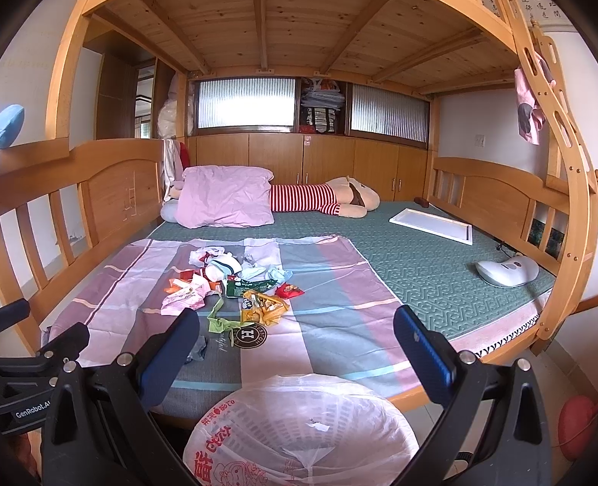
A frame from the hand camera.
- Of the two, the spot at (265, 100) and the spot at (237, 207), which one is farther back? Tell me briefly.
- It would be the spot at (265, 100).
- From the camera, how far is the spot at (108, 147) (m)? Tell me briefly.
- About 0.60 m.
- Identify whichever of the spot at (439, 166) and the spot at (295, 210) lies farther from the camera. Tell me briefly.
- The spot at (439, 166), it's more distant.
